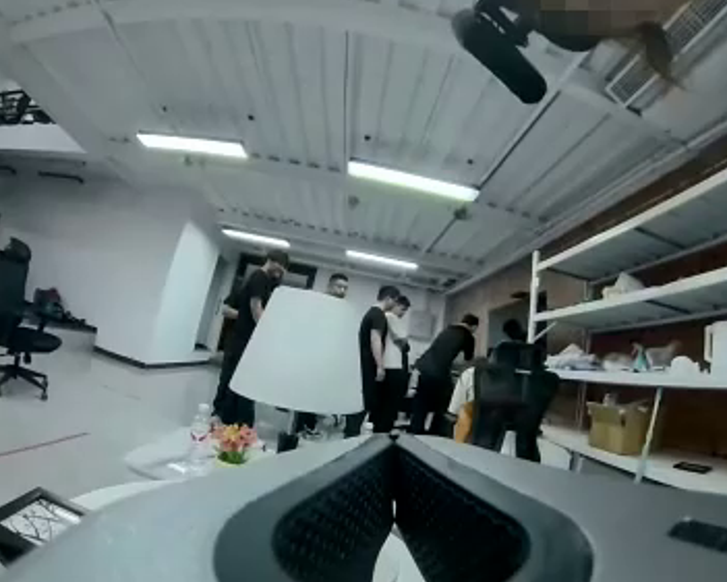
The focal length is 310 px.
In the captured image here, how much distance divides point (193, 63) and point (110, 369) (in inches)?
173.15

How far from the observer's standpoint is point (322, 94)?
2507 mm

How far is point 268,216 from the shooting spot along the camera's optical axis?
5.589 m

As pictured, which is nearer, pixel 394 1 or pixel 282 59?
pixel 394 1

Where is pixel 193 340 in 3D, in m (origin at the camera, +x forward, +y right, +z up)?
(5.985, -3.454, -1.014)

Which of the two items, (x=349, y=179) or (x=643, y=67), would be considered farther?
(x=349, y=179)

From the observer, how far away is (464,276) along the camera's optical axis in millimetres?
5713

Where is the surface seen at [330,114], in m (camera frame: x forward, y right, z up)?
(2.763, -0.339, 1.688)

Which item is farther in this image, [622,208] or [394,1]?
[622,208]

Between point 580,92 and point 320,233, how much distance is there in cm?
473.1

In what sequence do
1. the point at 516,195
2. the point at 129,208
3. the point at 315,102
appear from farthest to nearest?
the point at 129,208
the point at 516,195
the point at 315,102

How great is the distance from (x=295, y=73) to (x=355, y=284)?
448.6 centimetres

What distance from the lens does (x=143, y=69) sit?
232.1cm

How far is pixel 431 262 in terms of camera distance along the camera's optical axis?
563.4 cm

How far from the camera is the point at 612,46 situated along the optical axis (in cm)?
135.2

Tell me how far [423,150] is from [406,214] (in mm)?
1593

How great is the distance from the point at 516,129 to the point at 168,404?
5473mm

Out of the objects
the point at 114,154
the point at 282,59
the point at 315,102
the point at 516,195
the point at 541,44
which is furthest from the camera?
the point at 114,154

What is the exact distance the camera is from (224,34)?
6.409ft

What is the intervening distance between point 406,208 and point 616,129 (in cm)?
282.7

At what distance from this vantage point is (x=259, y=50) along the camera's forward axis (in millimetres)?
2105

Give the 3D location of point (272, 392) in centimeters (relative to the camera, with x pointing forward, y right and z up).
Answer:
(42.1, -12.8, -14.1)

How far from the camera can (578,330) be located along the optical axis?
8.310 feet
